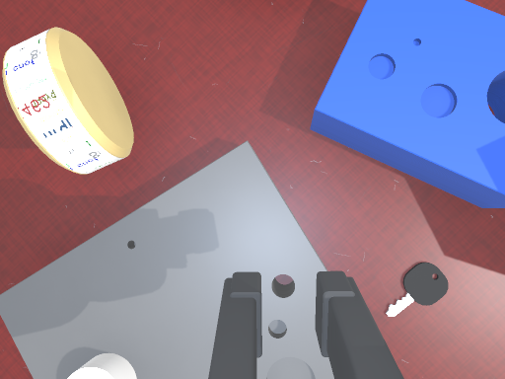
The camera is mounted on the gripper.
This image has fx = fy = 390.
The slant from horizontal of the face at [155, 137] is 0 deg.
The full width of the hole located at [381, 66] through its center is 0.014m.
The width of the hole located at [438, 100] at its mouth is 0.019m.
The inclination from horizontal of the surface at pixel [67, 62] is 89 deg.
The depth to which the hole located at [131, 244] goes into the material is 0.010m.
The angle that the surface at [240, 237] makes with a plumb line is 90 deg.
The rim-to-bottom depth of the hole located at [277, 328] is 0.009m.
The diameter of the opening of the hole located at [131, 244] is 0.005m.
